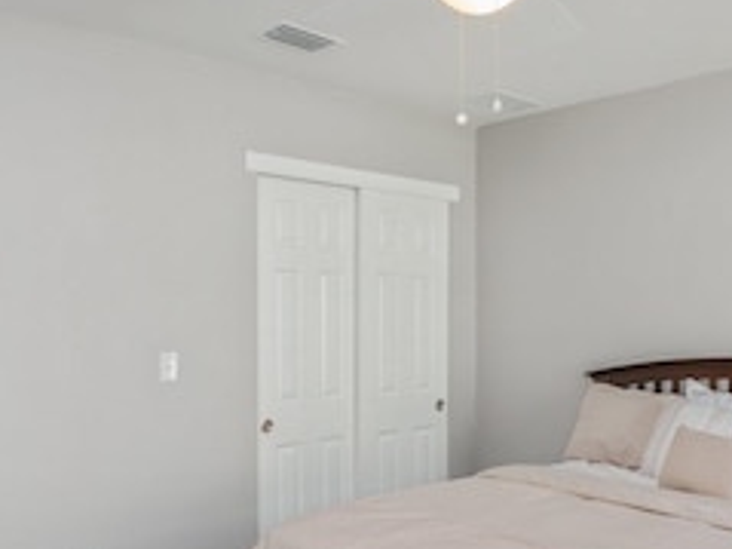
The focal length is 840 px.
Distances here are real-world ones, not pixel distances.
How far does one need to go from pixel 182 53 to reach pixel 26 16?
610 mm

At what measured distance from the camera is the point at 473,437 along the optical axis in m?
4.76

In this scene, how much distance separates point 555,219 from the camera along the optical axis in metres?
4.38

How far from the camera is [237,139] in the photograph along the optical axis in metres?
3.71

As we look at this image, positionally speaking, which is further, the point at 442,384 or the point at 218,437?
the point at 442,384

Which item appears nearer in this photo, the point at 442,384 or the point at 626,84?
the point at 626,84

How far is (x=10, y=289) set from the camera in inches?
121

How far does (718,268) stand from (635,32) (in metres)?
1.17

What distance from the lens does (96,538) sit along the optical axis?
3235mm

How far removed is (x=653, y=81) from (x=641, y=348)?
1250mm

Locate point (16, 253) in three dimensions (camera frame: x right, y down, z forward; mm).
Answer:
(-1228, -66, 3097)

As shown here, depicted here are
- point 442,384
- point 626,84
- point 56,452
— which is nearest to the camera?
point 56,452

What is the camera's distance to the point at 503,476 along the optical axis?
128 inches

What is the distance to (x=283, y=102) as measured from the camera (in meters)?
3.86

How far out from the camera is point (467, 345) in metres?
4.74

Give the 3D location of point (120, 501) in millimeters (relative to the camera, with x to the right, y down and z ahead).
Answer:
(-941, 894, 3308)

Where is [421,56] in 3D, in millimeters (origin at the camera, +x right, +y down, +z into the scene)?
(245, -895, 3523)

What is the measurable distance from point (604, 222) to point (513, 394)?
43.1 inches

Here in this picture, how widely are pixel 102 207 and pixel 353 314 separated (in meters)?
1.34

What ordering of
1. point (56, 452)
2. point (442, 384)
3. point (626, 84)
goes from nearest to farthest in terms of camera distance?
point (56, 452) → point (626, 84) → point (442, 384)

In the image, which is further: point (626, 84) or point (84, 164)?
point (626, 84)

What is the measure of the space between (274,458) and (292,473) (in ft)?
0.44

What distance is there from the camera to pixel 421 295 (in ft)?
14.6
